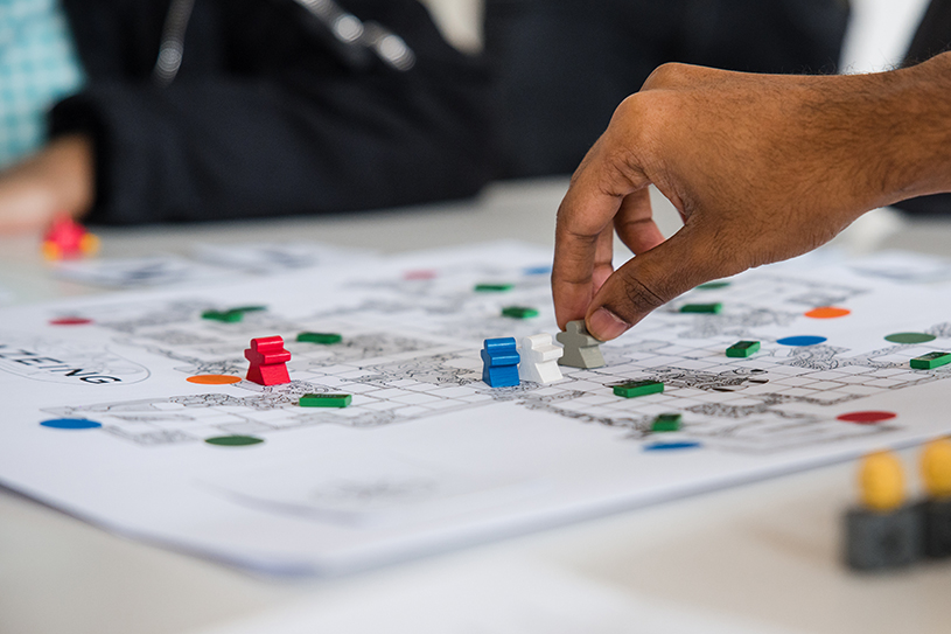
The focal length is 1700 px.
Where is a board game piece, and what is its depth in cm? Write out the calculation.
Position in the image: (882, 518)
Opposite edges: (880, 570), (882, 452)
Span in the image = sqrt((882 - 880)**2 + (570 - 452)**2) = 118 px
True span ~ 3.1 cm
Distance from the camera = focal length * true span / span in the image = 1700 * 3.1 / 118 = 44.7 cm
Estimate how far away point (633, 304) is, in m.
0.64
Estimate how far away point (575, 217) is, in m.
0.65
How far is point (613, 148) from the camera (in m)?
0.63
